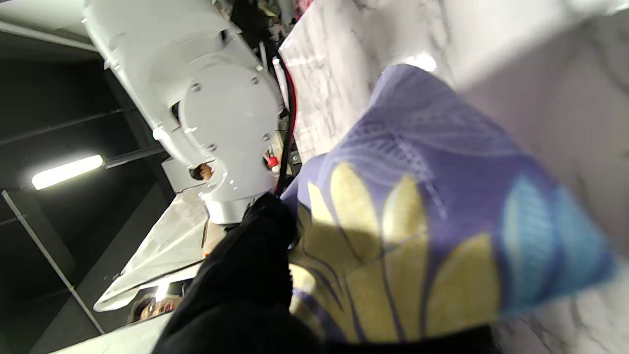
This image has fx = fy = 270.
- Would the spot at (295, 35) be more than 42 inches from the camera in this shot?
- no
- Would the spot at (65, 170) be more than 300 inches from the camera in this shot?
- no
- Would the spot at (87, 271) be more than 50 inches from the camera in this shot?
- yes
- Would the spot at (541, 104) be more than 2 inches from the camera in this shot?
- yes
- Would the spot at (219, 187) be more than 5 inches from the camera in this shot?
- yes
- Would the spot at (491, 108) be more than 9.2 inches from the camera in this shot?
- no
